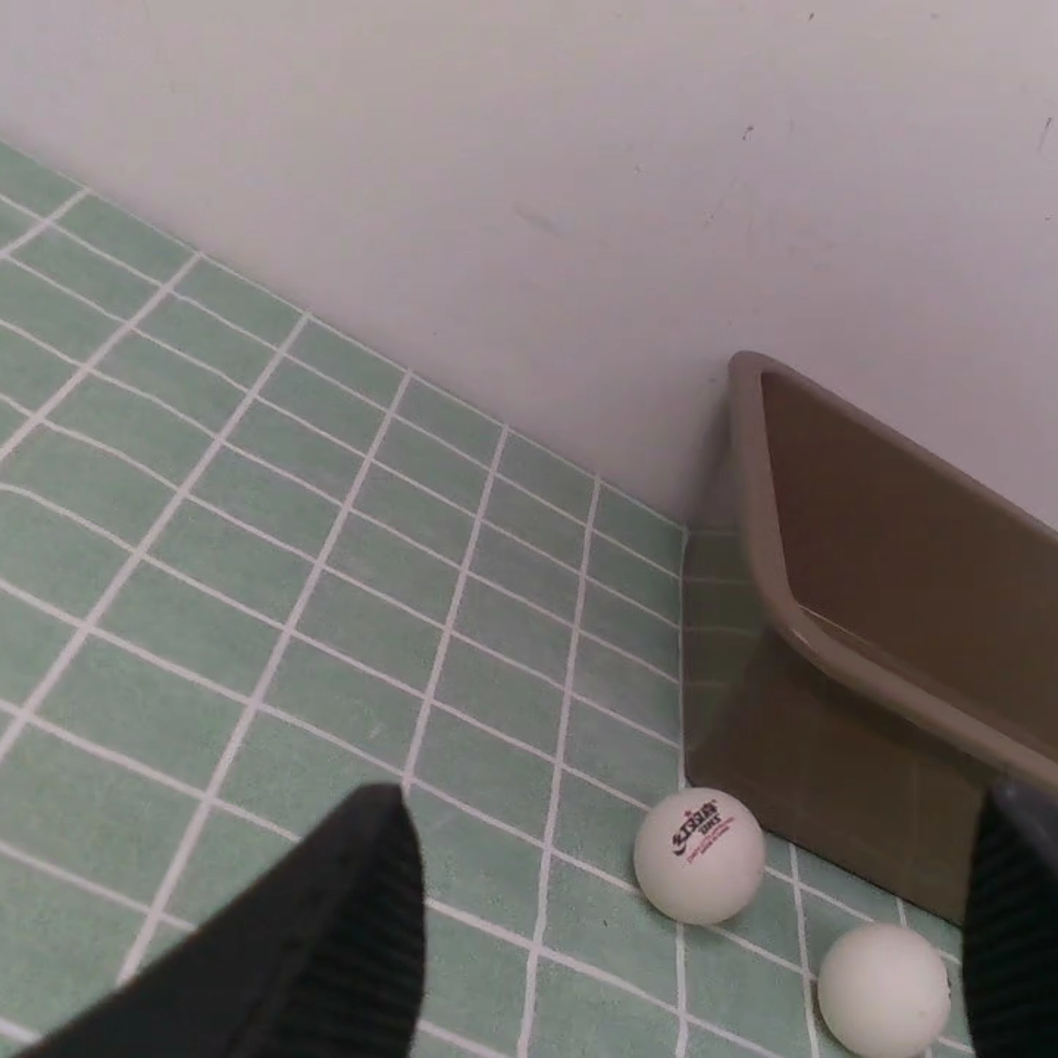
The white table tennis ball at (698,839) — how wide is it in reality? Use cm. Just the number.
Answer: 3.8
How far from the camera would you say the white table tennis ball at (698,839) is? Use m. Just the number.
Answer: 0.383
